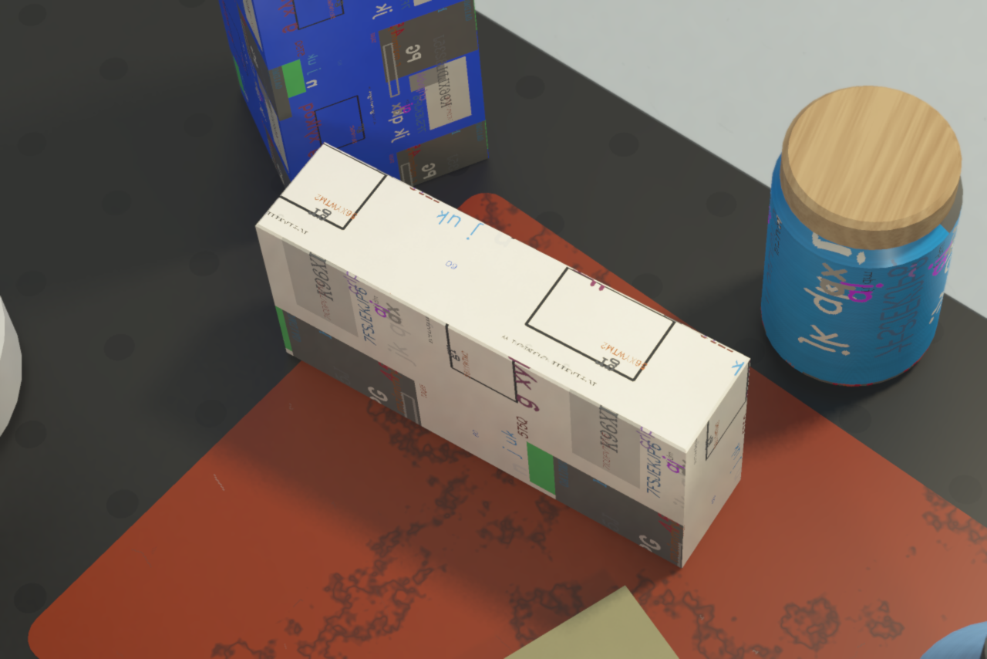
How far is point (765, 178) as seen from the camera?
1.710 meters

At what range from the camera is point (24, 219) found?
88.2 centimetres

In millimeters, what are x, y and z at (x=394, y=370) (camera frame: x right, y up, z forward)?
(-34, -14, 800)

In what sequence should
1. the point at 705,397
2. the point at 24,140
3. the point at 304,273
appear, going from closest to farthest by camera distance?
the point at 705,397 < the point at 304,273 < the point at 24,140

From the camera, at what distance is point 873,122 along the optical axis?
0.759 meters

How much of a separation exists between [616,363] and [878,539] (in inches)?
4.85

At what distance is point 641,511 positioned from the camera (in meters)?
0.772

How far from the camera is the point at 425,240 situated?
76.6 cm

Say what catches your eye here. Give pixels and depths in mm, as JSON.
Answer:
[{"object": "box", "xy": [507, 352], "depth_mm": 742}]

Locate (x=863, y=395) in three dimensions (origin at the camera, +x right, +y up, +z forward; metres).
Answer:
(0.131, -0.023, 0.822)

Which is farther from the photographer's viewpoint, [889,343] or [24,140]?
[24,140]

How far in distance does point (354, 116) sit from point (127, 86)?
12.6cm

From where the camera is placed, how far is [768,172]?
1712 millimetres

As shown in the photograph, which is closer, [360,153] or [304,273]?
[304,273]

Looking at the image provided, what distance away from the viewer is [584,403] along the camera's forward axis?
73.5 centimetres

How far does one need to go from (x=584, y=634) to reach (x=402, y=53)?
212mm

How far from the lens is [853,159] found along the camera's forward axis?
75.2 cm

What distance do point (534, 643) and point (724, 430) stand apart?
3.77 inches
